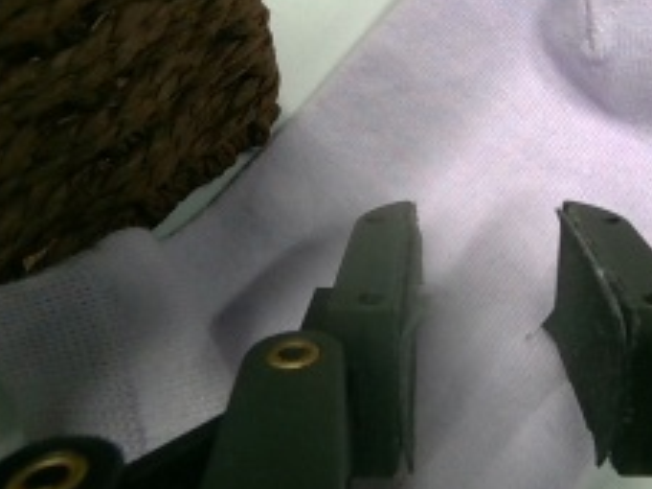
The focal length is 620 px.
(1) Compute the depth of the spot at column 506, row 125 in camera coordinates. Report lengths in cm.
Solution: Approx. 10.5 centimetres.
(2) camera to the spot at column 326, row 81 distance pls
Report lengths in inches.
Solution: Approx. 4.6 inches.
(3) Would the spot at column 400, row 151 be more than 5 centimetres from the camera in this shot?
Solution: Yes.
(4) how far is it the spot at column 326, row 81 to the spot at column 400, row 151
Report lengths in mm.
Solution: Approx. 23 millimetres.
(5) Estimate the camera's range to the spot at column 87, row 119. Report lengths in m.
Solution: Approx. 0.090 metres.
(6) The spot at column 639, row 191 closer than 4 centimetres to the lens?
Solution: No.
